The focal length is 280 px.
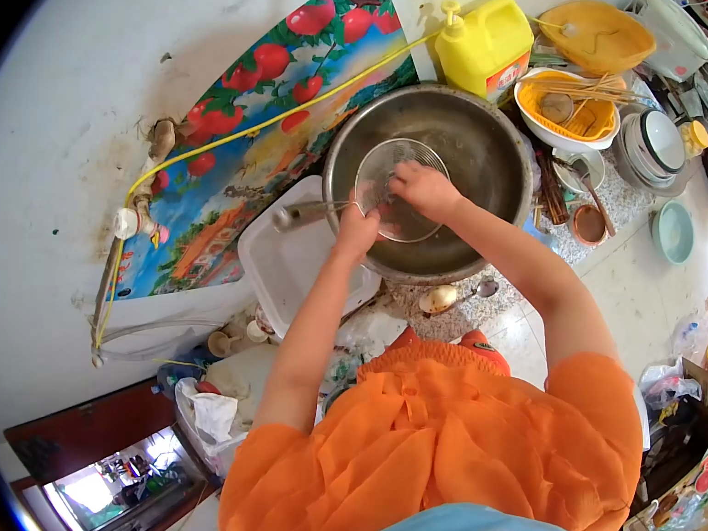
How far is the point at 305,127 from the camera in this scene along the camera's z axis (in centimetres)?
51.7

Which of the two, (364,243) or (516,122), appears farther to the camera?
(516,122)

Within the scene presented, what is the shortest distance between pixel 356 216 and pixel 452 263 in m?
0.24

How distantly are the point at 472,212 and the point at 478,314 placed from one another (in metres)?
0.30

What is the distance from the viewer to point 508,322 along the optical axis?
1.15 m

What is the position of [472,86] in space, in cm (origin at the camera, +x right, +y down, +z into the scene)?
(23.3, -37.2, 45.6)

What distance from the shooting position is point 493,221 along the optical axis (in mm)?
338

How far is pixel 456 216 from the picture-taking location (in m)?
0.38

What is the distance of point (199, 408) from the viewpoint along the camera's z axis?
3.621 ft

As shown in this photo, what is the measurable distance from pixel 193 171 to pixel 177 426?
317.2 cm

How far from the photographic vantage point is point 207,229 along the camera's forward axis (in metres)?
0.65

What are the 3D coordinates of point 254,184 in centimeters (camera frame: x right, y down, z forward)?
(-23.4, -18.9, 61.2)

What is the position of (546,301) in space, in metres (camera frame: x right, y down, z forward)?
(0.226, 0.042, 0.274)

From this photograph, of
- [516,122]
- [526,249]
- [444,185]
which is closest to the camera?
[526,249]

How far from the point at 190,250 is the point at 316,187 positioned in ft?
1.27

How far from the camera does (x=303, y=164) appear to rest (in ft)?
2.13

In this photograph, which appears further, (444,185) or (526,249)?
(444,185)

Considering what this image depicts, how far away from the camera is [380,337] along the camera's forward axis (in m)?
1.40

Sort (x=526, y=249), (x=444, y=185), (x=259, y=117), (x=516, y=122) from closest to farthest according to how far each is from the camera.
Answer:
(x=526, y=249)
(x=444, y=185)
(x=259, y=117)
(x=516, y=122)

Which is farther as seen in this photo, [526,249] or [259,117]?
[259,117]

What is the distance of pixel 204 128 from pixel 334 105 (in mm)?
259

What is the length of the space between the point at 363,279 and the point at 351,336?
74.7 cm

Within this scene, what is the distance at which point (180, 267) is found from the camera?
2.357ft
